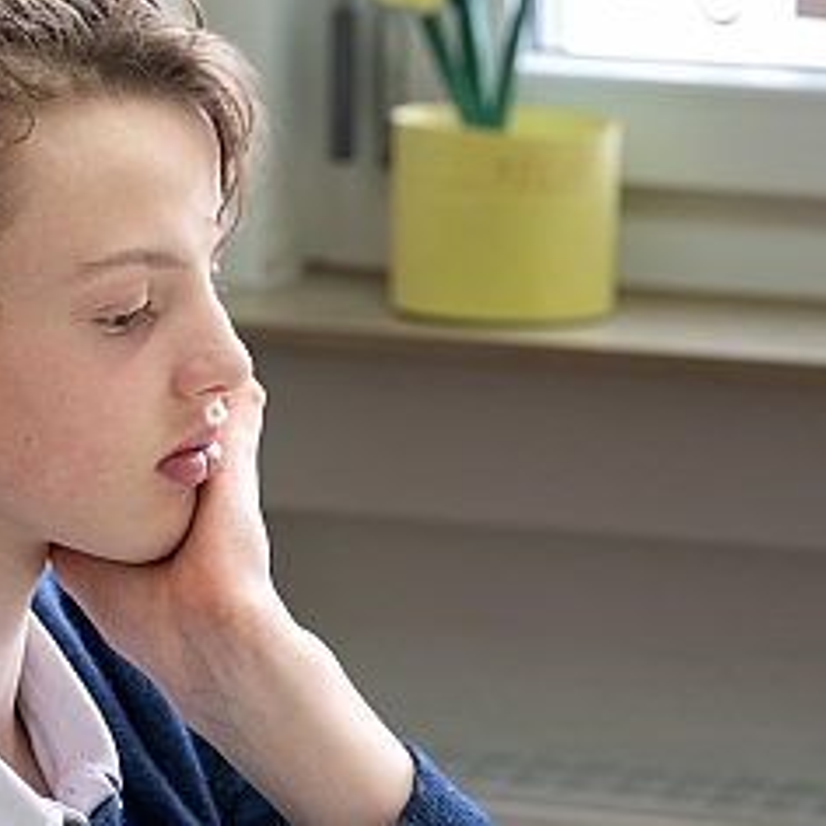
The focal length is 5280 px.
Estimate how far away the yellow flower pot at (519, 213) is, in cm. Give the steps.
Endpoints: (391, 213), (619, 213)
Physical size ≈ 13.7 cm
Size in the image = 619 - 391 = 228 px
Distance from the camera = focal length · physical size / size in the image = 5280 · 13.7 / 228 = 317.3 cm
